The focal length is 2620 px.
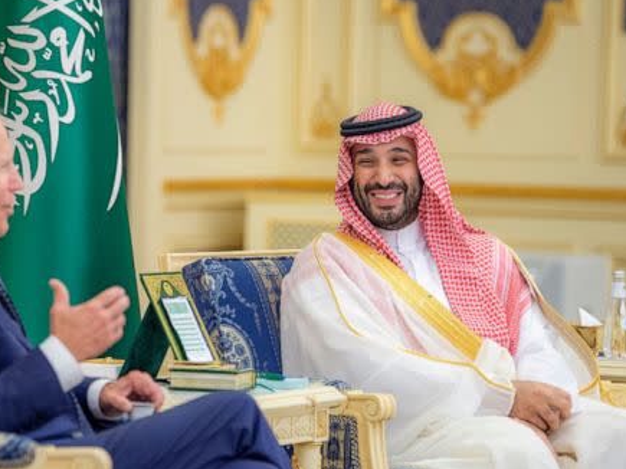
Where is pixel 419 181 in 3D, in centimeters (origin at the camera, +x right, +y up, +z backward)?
(27, 13, -664)

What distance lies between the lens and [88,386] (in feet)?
16.4

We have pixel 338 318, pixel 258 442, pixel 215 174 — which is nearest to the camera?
pixel 258 442

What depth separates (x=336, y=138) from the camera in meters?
12.0

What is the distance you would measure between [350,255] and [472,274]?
1.09ft

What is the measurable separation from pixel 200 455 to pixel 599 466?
162 cm

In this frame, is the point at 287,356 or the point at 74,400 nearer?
the point at 74,400

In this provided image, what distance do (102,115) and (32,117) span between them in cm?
36

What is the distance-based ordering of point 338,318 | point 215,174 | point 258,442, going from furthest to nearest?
1. point 215,174
2. point 338,318
3. point 258,442

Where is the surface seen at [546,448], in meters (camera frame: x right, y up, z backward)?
(0.52, -0.47, -5.83)

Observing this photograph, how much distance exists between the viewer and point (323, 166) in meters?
12.1

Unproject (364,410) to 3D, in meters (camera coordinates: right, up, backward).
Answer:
(0.11, -0.38, -5.63)

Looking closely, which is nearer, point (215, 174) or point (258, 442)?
point (258, 442)

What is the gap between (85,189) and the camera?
7425mm

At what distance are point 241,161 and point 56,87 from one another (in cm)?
463

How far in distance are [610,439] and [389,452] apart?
0.51 meters

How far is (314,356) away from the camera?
6195 millimetres

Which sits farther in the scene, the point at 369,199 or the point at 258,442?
the point at 369,199

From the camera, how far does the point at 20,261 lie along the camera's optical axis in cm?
728

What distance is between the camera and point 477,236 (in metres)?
6.81

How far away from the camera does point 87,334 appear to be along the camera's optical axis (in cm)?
438

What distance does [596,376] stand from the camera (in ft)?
21.4

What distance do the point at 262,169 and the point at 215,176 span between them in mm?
515
